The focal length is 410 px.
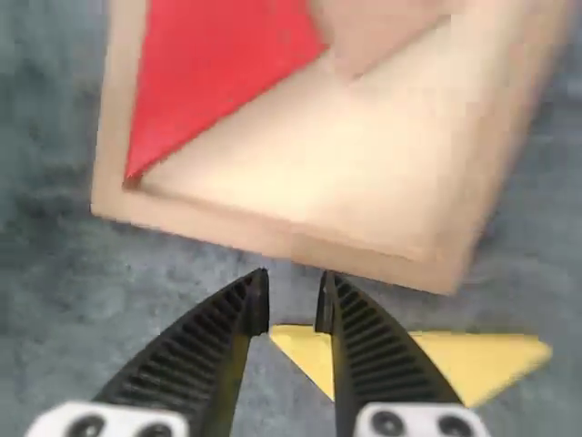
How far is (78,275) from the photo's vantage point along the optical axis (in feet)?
0.479

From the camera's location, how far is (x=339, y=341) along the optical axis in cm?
9.8

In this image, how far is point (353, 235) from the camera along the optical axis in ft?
0.452

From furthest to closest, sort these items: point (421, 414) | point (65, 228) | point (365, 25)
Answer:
point (65, 228) > point (365, 25) > point (421, 414)

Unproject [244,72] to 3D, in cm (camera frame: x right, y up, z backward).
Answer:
(-1.3, 4.2, -12.3)

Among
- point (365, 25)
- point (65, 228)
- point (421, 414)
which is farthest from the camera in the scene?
point (65, 228)

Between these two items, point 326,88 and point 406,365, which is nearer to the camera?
point 406,365

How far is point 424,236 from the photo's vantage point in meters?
0.136

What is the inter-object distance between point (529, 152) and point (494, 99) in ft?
0.071

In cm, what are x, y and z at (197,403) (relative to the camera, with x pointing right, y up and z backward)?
(-1.7, -3.6, -7.8)

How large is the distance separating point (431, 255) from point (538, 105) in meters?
0.057

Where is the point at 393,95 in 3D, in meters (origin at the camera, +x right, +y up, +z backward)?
(0.033, 0.036, -0.127)

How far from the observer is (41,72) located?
12.9cm

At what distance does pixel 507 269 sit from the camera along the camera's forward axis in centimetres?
14.1

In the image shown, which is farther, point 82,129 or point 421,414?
point 82,129

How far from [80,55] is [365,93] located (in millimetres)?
88

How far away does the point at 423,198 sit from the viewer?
0.133 meters

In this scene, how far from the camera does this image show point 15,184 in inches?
5.45

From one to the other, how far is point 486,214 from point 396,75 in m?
0.054

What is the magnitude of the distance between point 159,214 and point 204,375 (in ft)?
0.209

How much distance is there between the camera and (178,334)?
3.74 inches

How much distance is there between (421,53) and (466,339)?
0.097 m

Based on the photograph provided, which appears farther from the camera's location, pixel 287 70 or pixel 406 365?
pixel 287 70
